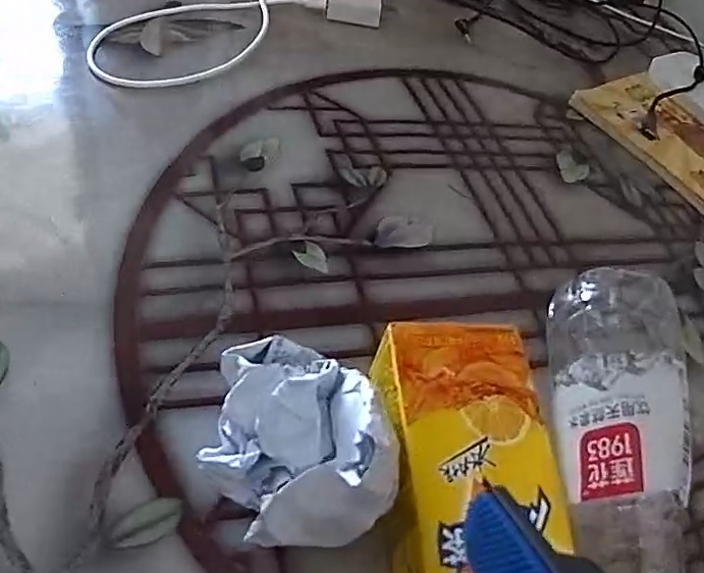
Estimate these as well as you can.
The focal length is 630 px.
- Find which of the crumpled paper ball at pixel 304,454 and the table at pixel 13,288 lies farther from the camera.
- the table
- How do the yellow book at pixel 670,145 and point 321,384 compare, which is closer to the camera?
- point 321,384
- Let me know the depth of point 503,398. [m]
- 0.224 m
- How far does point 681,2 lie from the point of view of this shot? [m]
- 0.650 m
